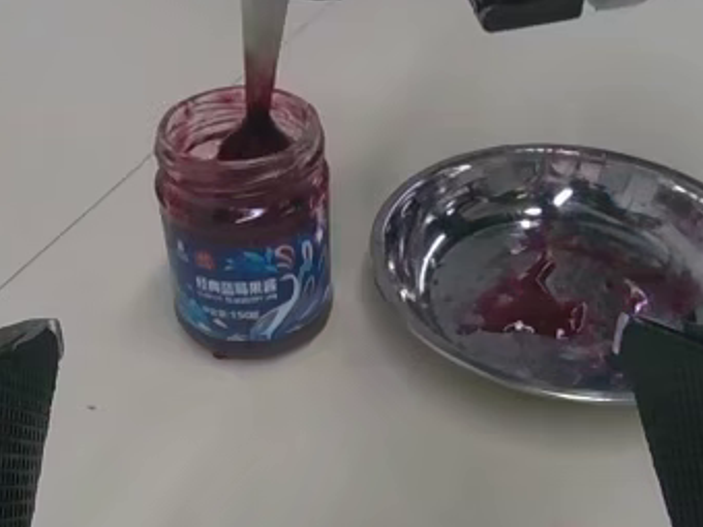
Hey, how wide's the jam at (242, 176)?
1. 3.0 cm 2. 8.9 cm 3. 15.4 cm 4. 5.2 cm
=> 4
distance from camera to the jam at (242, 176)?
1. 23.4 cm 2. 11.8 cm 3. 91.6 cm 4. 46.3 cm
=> 1
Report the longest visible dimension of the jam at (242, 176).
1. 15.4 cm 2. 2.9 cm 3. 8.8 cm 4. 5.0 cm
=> 3
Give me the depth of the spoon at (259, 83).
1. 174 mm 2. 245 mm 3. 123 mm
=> 2
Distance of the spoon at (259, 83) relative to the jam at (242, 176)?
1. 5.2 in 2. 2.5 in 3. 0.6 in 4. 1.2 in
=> 4
